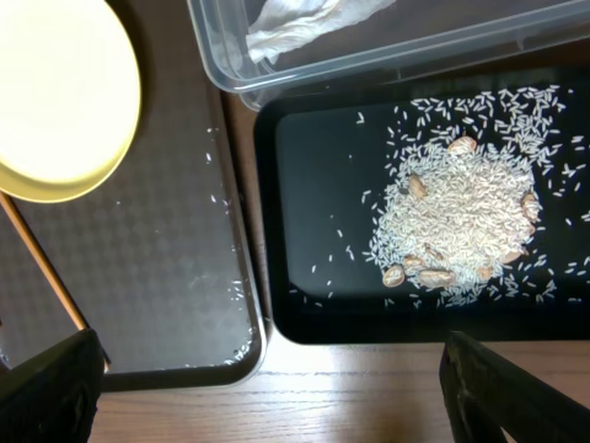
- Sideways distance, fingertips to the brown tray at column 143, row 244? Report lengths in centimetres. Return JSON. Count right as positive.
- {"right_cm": -11.2}
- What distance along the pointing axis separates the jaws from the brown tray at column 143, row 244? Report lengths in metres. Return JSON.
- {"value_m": 0.243}
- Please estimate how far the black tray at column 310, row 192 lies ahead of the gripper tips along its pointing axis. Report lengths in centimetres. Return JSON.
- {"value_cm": 23.3}
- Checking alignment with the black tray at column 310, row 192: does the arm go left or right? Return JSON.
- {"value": "right"}
